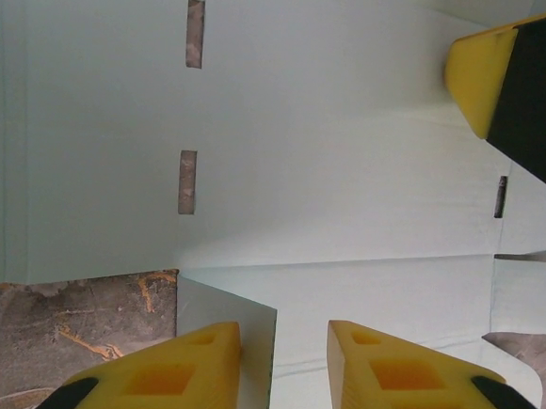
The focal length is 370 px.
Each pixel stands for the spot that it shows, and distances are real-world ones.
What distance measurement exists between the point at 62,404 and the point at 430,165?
0.148 metres

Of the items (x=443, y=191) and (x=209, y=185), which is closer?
(x=209, y=185)

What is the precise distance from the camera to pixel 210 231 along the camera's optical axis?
0.403ft

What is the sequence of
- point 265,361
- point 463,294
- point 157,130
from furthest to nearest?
point 463,294, point 157,130, point 265,361

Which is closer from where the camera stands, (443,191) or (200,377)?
(200,377)

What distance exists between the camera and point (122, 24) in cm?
10.4

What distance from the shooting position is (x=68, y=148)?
0.104 metres

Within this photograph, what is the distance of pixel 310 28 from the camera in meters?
0.126

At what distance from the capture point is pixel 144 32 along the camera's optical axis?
107 millimetres

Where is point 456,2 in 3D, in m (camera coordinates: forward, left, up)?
(0.148, -0.075, 0.083)

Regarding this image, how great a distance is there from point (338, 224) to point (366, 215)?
0.043 feet

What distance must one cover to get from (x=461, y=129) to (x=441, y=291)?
0.073m

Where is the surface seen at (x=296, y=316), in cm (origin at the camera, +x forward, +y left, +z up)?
(14.0, -0.9, -4.3)

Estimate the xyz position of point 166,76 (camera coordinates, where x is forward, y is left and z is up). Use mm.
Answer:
(111, 32, 38)

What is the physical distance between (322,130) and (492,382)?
9.4 centimetres

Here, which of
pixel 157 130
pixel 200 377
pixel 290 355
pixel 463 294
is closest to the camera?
pixel 200 377

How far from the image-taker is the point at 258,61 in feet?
0.396

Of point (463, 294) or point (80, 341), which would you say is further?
point (463, 294)

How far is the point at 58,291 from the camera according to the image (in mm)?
108

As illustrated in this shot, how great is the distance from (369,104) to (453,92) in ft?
0.110

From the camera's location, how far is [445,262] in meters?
0.166

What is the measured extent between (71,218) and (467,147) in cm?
15.7

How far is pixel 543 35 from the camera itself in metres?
0.100
